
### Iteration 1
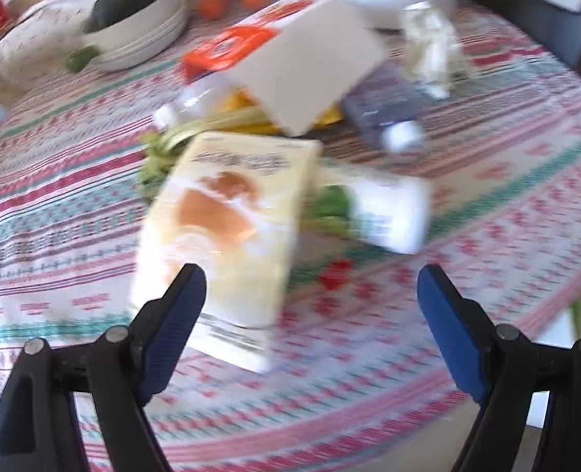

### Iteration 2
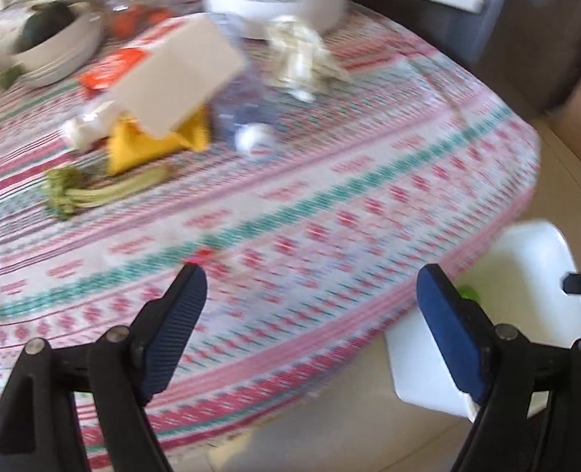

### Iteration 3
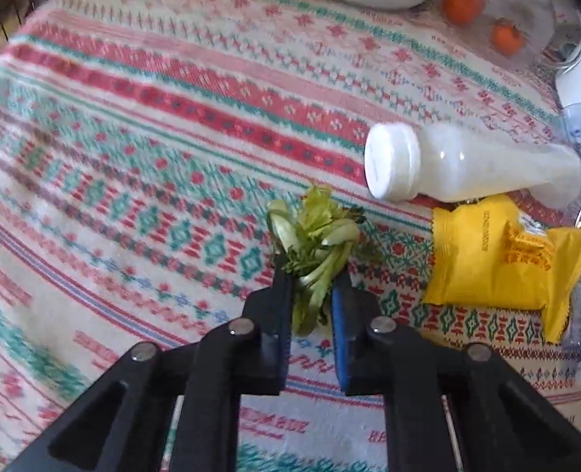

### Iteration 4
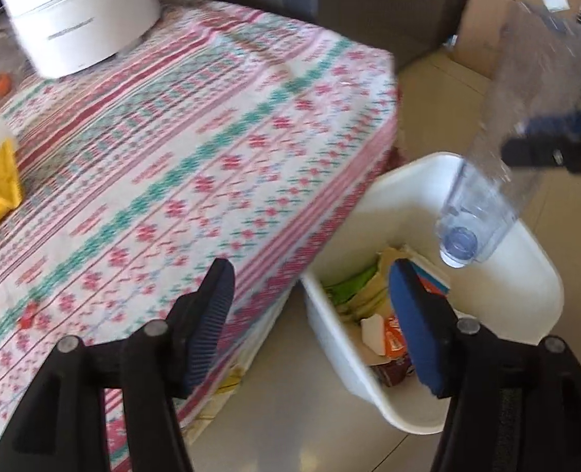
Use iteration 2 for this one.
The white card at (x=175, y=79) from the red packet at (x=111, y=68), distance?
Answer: roughly 6.4 cm
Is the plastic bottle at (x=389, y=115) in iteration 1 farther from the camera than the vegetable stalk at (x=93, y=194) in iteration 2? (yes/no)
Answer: no
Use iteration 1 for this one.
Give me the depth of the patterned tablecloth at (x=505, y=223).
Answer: roughly 20.9 cm
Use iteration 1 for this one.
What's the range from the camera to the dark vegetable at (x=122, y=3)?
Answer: roughly 28.9 cm
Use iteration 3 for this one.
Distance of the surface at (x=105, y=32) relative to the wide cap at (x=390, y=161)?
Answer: roughly 22.3 cm
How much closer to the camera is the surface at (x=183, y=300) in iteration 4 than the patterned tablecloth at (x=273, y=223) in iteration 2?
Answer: 16.2 cm
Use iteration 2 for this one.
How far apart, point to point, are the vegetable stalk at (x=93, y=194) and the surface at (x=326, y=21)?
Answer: roughly 36.2 cm
